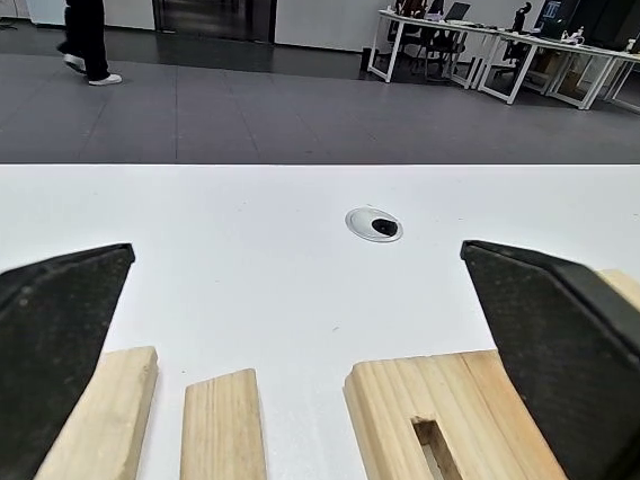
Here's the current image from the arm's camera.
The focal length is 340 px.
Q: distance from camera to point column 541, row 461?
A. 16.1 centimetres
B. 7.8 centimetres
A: A.
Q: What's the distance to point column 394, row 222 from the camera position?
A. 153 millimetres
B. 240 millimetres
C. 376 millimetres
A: C.
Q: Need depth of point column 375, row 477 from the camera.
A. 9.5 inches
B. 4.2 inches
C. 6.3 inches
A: C.
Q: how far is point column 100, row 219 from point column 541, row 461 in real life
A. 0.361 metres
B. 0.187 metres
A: A.
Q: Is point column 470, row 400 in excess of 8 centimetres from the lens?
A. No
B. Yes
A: B.
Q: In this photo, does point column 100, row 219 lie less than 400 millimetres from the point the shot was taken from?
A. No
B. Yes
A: B.
